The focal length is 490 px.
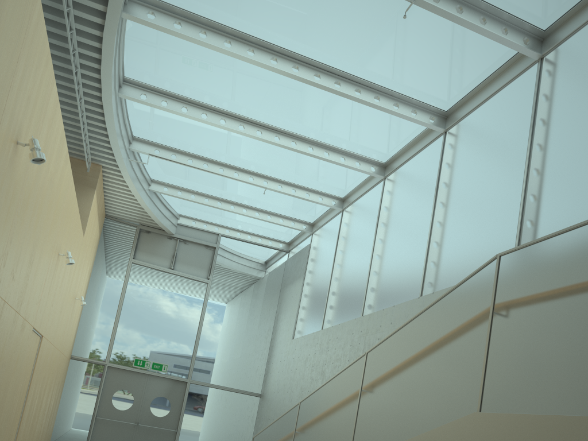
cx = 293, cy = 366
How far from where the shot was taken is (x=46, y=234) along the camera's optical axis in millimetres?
5654

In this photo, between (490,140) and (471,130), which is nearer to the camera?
(490,140)

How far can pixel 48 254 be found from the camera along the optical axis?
6.02 meters

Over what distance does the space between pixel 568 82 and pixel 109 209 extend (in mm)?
9654

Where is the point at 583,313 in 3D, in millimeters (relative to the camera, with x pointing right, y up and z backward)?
(1425, 259, -2400)

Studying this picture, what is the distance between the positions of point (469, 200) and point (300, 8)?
117 inches

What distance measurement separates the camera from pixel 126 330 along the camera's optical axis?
11868 mm

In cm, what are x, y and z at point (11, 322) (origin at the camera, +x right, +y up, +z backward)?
(-286, 45, -495)

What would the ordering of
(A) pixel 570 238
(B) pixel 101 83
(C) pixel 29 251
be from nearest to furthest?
(A) pixel 570 238, (C) pixel 29 251, (B) pixel 101 83

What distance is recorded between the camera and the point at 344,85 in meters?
6.53

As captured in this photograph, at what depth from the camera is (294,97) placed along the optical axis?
7.09 metres

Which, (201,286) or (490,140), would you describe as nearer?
(490,140)

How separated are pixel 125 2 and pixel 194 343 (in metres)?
7.75

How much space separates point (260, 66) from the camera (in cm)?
617

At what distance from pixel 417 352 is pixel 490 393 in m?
0.87

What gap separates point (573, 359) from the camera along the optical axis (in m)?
2.40

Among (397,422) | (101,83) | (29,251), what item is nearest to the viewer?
(397,422)

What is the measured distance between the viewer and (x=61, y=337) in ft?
29.2

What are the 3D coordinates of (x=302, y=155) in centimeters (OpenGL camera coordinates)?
(15, 376, -869)

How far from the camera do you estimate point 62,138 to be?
5.32 meters

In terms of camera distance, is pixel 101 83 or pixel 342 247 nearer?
pixel 101 83

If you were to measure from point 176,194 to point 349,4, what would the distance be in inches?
249

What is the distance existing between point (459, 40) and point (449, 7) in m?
0.67
